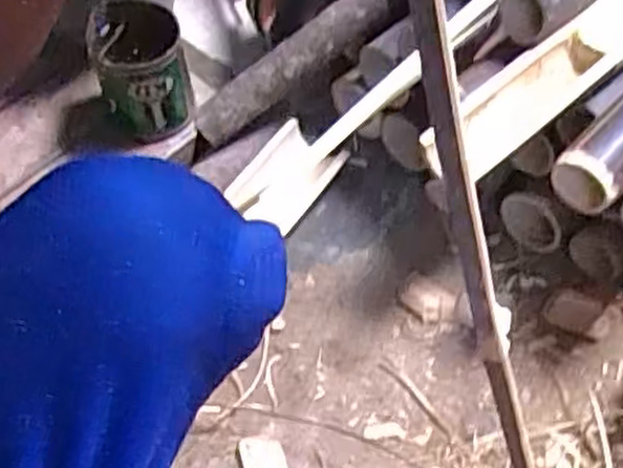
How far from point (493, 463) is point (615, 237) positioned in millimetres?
264

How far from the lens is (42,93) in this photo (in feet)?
2.914

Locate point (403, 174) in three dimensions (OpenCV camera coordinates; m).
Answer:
(0.105, -0.066, 0.902)

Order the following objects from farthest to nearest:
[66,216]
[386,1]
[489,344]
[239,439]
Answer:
[386,1]
[239,439]
[489,344]
[66,216]

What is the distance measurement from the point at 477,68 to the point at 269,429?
16.17 inches

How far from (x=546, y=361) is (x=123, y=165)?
57.6 cm

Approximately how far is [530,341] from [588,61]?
283mm

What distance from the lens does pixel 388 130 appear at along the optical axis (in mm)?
900

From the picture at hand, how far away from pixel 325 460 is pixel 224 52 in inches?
20.58

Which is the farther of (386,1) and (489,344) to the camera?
(386,1)

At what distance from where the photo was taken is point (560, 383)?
79.5 centimetres

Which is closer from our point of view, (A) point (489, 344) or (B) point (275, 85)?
(A) point (489, 344)

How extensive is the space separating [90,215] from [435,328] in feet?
1.710

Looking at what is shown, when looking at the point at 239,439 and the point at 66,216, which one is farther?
the point at 239,439

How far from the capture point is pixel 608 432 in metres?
0.736

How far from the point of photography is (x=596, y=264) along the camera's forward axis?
81.8 centimetres

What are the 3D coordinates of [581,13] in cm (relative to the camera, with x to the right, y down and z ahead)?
(25.4, -20.6, 75.4)

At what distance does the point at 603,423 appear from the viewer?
742mm

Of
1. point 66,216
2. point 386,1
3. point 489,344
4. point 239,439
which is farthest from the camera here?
point 386,1

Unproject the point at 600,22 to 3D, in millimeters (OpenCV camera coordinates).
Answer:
(275, -199, 762)

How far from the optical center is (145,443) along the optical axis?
38.6cm

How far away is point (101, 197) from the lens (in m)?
0.362

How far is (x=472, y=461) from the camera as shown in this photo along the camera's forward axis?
2.415 feet
